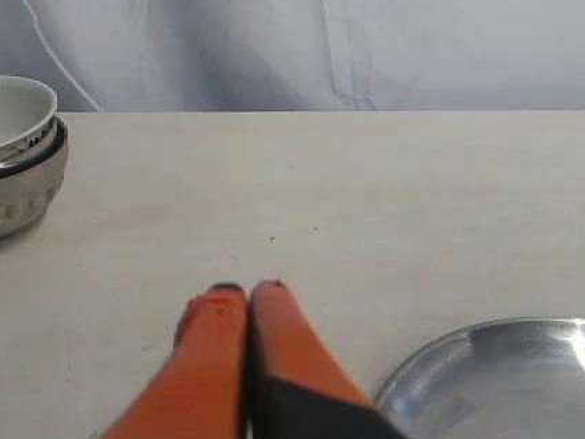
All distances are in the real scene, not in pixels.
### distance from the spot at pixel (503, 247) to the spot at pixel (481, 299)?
6.7 cm

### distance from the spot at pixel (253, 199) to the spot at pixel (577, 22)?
41.5 cm

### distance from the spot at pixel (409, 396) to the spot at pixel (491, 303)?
11.6 cm

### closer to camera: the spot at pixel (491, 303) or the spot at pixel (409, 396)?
The spot at pixel (409, 396)

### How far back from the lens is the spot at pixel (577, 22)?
72.1 cm

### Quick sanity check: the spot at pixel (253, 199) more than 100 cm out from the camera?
No

